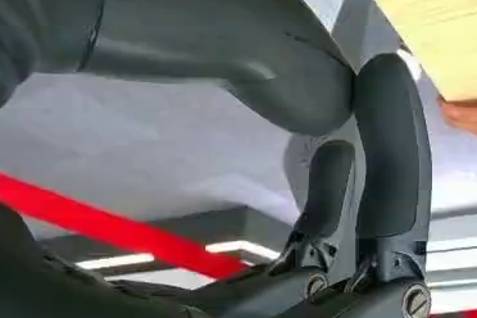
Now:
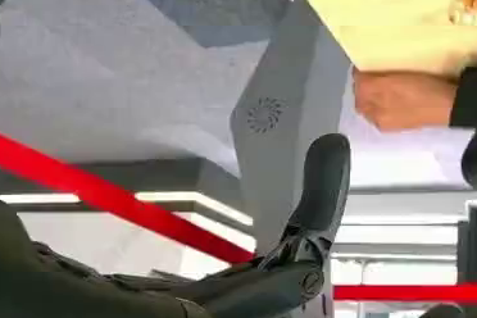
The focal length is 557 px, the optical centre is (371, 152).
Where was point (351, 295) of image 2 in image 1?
out of view
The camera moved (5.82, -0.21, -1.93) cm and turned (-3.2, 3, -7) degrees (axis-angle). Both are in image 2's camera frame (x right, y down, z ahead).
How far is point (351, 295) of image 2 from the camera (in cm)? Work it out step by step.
Match in image 1: out of view, so can't triangulate
Estimated depth: about 149.5 cm
